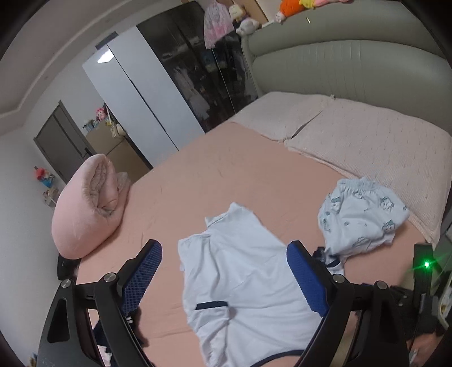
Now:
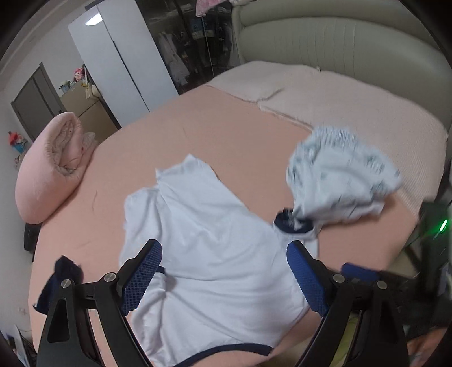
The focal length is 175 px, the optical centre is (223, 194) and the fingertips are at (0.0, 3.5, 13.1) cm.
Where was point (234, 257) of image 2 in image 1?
[282, 288]
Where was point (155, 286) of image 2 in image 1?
[220, 316]
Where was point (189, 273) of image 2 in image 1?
[247, 304]
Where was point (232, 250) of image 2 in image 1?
[281, 283]
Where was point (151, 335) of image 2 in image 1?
[219, 354]
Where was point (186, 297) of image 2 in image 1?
[246, 322]
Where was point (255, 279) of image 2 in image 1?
[300, 303]
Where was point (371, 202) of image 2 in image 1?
[383, 236]
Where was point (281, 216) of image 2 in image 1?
[316, 254]
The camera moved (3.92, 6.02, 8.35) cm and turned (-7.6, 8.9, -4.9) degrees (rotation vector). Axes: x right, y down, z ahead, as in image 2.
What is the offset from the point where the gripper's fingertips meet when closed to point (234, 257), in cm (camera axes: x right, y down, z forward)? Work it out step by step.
Match in image 1: (282, 288)
Lens distortion: too large to triangulate
Depth by eye ~ 26.6 cm
Right of the camera ~ 1.8 cm
Down from the camera ~ 10.0 cm
Offset = (right, down, depth) - fingertips = (1.8, 10.0, 26.6) - (0.0, 3.5, 13.1) = (1.8, 6.5, 13.5) cm
Between the fingers? no
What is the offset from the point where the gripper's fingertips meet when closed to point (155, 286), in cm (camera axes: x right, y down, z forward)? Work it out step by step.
Match in image 1: (220, 316)
Lens distortion: too large to triangulate
Depth by eye ~ 25.1 cm
Right of the camera ~ -11.5 cm
Down from the camera ~ 15.6 cm
Offset = (right, down, depth) - fingertips = (-11.5, 15.6, 25.1) - (0.0, 3.5, 13.1) = (-11.5, 12.1, 12.0) cm
Between the fingers? no
